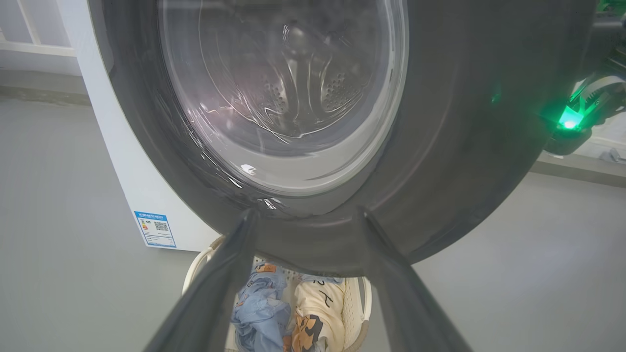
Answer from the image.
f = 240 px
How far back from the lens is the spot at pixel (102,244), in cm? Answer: About 54.7 cm from the camera.
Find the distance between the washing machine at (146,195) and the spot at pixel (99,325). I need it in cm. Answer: Estimated: 24.7 cm.
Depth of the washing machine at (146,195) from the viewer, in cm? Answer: Estimated at 45.4 cm.
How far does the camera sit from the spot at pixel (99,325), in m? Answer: Maybe 0.415 m.
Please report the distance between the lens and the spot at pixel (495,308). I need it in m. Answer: It's about 0.565 m away.
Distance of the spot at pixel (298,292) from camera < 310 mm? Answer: no
